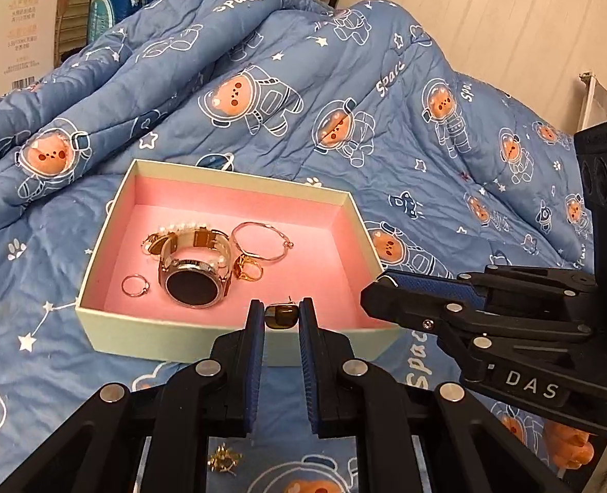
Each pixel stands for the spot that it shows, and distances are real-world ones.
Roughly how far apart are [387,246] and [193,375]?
0.946ft

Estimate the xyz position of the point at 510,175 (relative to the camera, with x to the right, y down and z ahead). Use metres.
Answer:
(0.386, -0.124, 0.485)

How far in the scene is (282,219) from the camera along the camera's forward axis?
0.302 metres

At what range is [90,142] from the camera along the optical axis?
8.79 inches

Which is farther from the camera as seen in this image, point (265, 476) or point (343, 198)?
point (343, 198)

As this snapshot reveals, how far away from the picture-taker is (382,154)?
1.406ft

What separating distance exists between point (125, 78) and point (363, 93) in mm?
290

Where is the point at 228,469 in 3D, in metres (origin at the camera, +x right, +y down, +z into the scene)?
(-0.039, 0.124, 0.139)

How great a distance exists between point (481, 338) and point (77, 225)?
275 mm

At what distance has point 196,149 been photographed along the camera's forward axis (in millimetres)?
312

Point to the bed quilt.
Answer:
(1, 239)

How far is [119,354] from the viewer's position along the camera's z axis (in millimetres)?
161

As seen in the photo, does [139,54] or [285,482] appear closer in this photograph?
[285,482]

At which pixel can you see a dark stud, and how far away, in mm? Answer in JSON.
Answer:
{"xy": [281, 315], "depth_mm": 123}

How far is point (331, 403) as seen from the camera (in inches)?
2.90

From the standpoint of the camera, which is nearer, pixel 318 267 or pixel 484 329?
pixel 484 329

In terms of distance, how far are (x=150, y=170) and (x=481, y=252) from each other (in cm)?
40.7

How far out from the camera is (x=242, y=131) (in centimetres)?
32.4

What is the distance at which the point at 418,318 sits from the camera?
133mm
